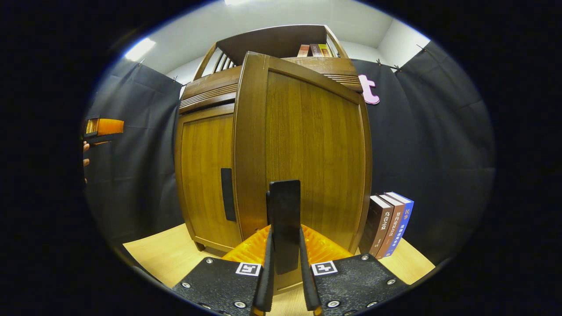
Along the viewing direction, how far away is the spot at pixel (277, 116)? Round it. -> The camera is 17 cm from the spot at pixel (277, 116).
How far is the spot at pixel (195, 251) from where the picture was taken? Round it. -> I'd say 41 cm.
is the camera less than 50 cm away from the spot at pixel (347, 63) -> Yep.
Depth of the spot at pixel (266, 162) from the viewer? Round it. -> Estimated at 16 cm.
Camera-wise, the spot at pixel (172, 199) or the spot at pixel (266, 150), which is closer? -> The spot at pixel (266, 150), by the look of it.
